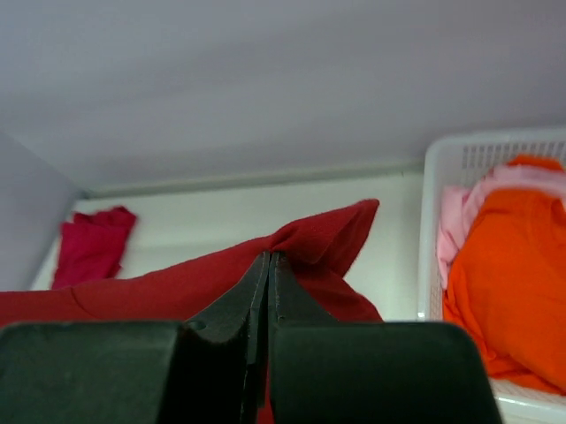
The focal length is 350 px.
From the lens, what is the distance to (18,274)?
0.782m

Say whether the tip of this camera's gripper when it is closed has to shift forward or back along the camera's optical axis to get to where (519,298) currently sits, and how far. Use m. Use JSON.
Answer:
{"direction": "forward", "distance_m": 0.240}

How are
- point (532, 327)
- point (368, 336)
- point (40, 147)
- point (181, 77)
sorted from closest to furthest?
point (368, 336) → point (532, 327) → point (181, 77) → point (40, 147)

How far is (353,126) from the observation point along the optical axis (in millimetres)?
590

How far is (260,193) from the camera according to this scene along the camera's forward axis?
704 millimetres

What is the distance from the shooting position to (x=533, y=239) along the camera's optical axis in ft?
1.324

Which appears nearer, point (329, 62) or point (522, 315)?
point (522, 315)

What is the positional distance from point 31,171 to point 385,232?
2.675 ft

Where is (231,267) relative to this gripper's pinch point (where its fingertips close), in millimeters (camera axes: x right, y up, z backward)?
(-18, -4, -4)

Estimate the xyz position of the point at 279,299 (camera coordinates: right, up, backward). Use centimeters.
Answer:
(-0.1, -2.2, -9.1)

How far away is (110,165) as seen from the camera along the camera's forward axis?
0.800 meters

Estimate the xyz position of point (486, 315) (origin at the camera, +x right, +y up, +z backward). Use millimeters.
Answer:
(240, -120, -410)

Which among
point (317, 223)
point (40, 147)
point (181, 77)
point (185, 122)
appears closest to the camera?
point (317, 223)

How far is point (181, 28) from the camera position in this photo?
476 millimetres

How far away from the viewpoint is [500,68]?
1.503 feet

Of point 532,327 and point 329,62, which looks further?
point 329,62

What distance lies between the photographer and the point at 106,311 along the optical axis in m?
0.180

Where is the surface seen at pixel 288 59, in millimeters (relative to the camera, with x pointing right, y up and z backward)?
(6, 220, -495)

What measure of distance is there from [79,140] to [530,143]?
816mm

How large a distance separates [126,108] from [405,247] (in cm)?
54.1

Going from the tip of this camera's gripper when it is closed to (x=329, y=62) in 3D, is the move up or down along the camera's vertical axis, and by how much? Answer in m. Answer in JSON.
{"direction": "up", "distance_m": 0.233}

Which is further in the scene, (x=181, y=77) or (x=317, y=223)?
(x=181, y=77)

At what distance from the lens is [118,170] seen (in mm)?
815

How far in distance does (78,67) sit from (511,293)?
700mm

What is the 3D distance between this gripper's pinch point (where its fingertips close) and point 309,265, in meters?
0.016

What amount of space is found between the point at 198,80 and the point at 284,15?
181 millimetres

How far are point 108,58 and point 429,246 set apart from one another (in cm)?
54.4
